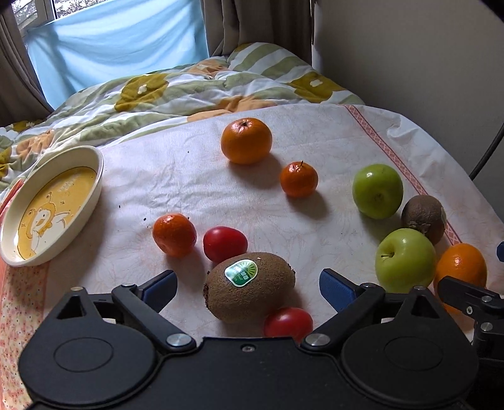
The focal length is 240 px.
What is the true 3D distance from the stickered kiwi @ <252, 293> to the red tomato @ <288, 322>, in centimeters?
They're about 3.1 centimeters apart.

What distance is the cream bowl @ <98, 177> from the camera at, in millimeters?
Roughly 223 millimeters.

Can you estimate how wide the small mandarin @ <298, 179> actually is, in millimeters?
Roughly 38 millimeters.

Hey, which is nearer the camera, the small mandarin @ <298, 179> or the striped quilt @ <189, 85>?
The nearer one is the small mandarin.

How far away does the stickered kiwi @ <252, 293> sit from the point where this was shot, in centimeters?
Depth: 14.4 centimeters.

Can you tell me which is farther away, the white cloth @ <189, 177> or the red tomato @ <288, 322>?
The white cloth is further away.

